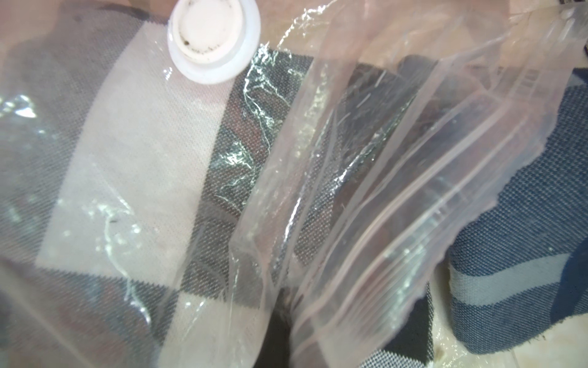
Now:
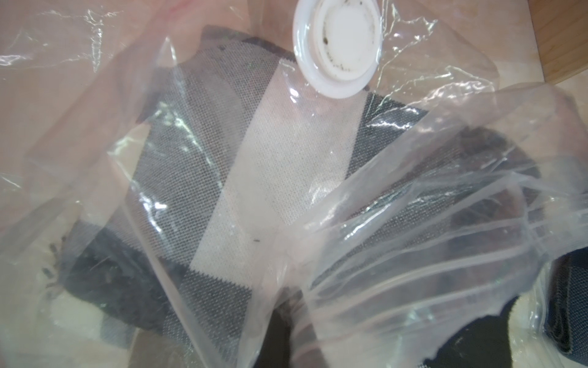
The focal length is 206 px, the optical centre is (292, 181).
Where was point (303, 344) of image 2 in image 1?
on the gripper
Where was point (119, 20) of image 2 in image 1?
out of view
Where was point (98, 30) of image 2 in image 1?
out of view
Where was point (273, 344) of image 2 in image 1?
on the gripper
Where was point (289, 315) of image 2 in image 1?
on the gripper
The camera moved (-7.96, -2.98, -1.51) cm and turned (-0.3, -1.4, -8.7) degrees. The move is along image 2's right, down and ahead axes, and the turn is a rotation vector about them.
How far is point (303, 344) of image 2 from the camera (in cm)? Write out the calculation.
In image 1: it moves with the camera, so can't triangulate
Estimated depth ≈ 6.3 cm
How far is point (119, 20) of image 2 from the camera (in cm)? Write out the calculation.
In image 1: out of view, so can't triangulate
Estimated depth ≈ 25.1 cm
